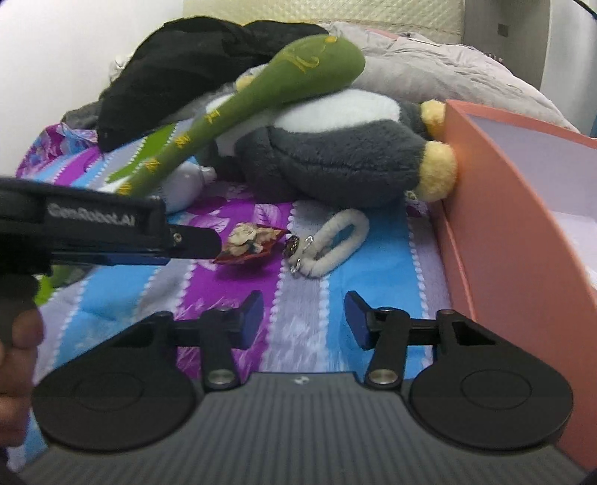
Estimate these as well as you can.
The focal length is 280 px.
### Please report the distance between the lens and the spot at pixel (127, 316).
The camera is 19.2 centimetres from the spot at pixel (127, 316).

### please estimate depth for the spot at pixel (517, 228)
11.2 centimetres or so.

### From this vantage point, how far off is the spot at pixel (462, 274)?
Close to 17.5 centimetres.

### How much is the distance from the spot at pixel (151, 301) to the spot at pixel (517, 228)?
Somewhere around 26.4 centimetres.

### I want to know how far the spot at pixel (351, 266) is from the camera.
I'd estimate 23.3 centimetres.

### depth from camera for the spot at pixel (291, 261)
Maybe 23.2 centimetres.

